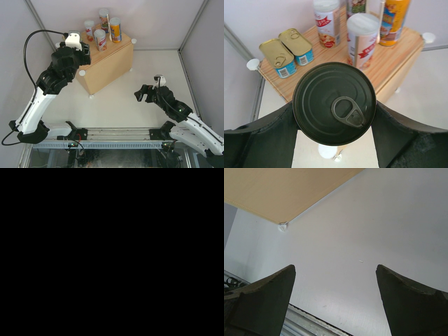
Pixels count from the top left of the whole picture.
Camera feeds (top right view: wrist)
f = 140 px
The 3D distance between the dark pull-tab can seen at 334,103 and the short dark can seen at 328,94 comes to 9 millimeters.
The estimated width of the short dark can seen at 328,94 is 72 millimeters.
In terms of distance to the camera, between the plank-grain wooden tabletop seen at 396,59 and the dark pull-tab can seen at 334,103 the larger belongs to the plank-grain wooden tabletop.
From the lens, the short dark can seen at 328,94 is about 121 millimeters away.
